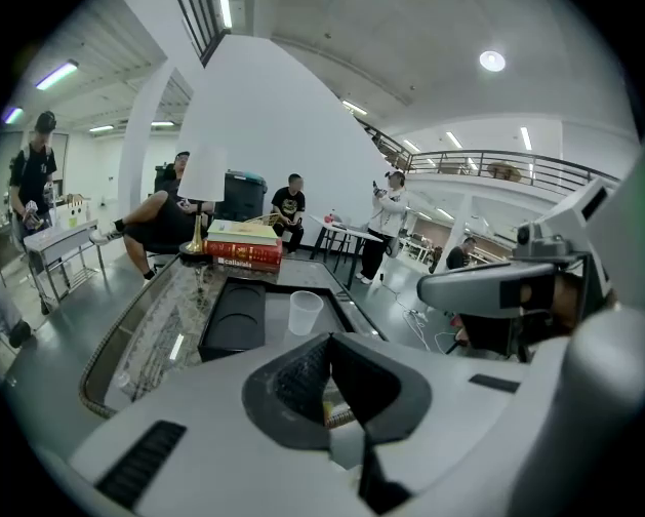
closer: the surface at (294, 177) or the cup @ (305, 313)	The cup @ (305, 313)
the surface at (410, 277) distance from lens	313cm
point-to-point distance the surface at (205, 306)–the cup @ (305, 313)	24cm
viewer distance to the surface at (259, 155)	199cm
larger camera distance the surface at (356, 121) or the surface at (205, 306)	The surface at (356, 121)
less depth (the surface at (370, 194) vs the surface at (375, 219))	The surface at (375, 219)
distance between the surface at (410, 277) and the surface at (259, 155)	367cm
